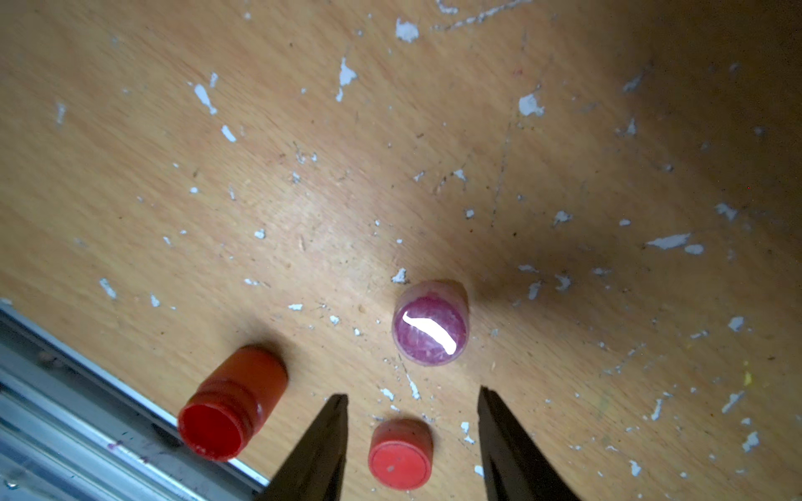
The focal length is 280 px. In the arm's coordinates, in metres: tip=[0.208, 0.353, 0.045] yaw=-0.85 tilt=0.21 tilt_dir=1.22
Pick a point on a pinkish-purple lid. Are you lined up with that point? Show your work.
Pinkish-purple lid: at (430, 322)
Going straight down, the gripper lands at: (413, 359)
Offset right in the picture ≈ 0.007 m
Offset up in the picture ≈ 0.017 m
Picture right, in the arm's axes = (cos(yaw), sin(yaw)) = (cos(-0.85), sin(-0.85)) = (0.660, -0.751)
Picture up, in the arm's axes = (-sin(yaw), cos(yaw)) = (0.751, 0.660)
Move = offset right * picture right + offset up * picture up = 0.007 * (0.660, -0.751) + 0.017 * (0.751, 0.660) = (0.017, 0.006) m
Goal = tip + move = (0.208, 0.353) + (0.017, 0.006) = (0.225, 0.359) m
Length of the move = sqrt(0.017^2 + 0.006^2) = 0.018 m
Lined up (within 0.02 m)? 0.018 < 0.02, so yes
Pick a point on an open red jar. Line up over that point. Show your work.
Open red jar: at (234, 412)
Going straight down, the gripper lands at: (413, 359)
Offset right in the picture ≈ -0.073 m
Offset up in the picture ≈ -0.020 m
Picture right, in the arm's axes = (cos(yaw), sin(yaw)) = (cos(-0.85), sin(-0.85)) = (0.660, -0.751)
Picture up, in the arm's axes = (-sin(yaw), cos(yaw)) = (0.751, 0.660)
Move = offset right * picture right + offset up * picture up = -0.073 * (0.660, -0.751) + (-0.020) * (0.751, 0.660) = (-0.063, 0.042) m
Goal = tip + move = (0.208, 0.353) + (-0.063, 0.042) = (0.145, 0.395) m
Length of the move = sqrt((-0.063)^2 + 0.042^2) = 0.076 m
Lined up before moving (within 0.02 m)? 0.076 >= 0.02, so no
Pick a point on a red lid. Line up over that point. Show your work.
Red lid: at (401, 455)
Going straight down, the gripper lands at: (413, 359)
Offset right in the picture ≈ -0.005 m
Offset up in the picture ≈ -0.058 m
Picture right, in the arm's axes = (cos(yaw), sin(yaw)) = (cos(-0.85), sin(-0.85)) = (0.660, -0.751)
Picture up, in the arm's axes = (-sin(yaw), cos(yaw)) = (0.751, 0.660)
Move = offset right * picture right + offset up * picture up = -0.005 * (0.660, -0.751) + (-0.058) * (0.751, 0.660) = (-0.047, -0.035) m
Goal = tip + move = (0.208, 0.353) + (-0.047, -0.035) = (0.161, 0.318) m
Length of the move = sqrt((-0.047)^2 + (-0.035)^2) = 0.059 m
Lined up before moving (within 0.02 m)? 0.059 >= 0.02, so no
